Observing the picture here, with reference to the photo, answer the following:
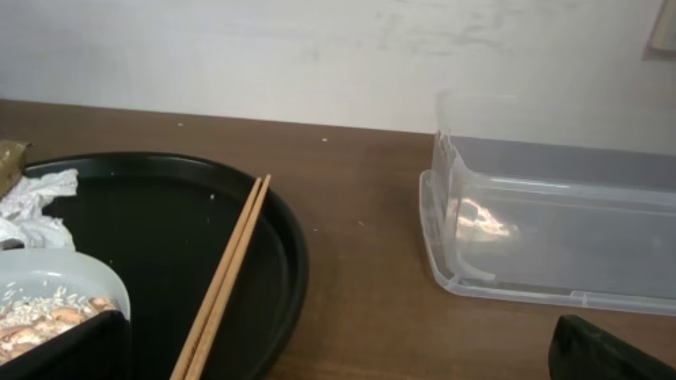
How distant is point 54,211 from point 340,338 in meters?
0.300

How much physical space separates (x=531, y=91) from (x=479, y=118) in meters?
0.183

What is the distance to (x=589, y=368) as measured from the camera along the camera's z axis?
0.081m

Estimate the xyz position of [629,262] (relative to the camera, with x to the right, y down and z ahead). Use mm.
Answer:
(217, 54, 328)

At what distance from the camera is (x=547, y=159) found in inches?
18.39

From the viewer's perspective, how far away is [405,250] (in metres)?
0.396

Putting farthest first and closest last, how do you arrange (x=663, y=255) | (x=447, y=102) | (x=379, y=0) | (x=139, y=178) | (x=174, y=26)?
(x=174, y=26) > (x=379, y=0) > (x=139, y=178) > (x=447, y=102) > (x=663, y=255)

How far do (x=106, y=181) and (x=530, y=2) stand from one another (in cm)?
52.3

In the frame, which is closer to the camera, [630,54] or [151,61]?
[630,54]

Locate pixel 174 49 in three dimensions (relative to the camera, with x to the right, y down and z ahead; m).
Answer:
(-0.222, -0.191, 0.589)

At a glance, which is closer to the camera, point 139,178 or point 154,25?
point 139,178

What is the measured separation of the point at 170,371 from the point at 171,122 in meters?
0.411

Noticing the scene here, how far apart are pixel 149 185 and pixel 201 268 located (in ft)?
0.491

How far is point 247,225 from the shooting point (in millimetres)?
377

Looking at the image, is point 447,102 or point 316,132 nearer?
point 447,102

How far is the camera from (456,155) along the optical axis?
12.48 inches

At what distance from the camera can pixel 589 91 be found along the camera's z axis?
0.564m

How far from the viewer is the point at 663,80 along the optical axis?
547mm

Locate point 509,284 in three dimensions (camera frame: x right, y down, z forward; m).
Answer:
(0.135, 0.074, 0.349)

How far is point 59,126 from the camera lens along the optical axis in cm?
57.8

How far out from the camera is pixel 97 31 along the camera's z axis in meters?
0.585

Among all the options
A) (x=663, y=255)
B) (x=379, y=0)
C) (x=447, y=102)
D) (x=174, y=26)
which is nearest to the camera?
(x=663, y=255)

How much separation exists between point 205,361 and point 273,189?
226 millimetres
